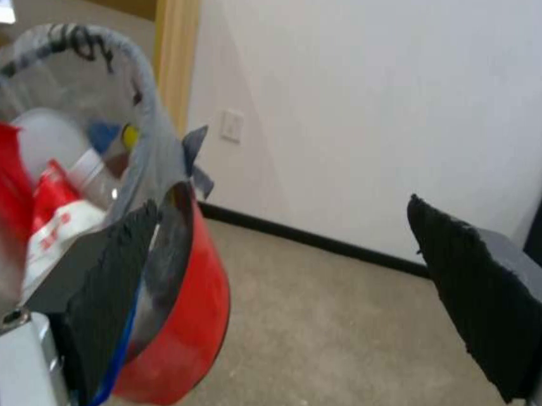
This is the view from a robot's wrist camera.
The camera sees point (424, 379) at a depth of 82.4 centimetres.
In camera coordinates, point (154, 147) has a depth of 23.3 centimetres.
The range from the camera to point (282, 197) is 139.7 centimetres.
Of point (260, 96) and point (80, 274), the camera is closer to point (80, 274).
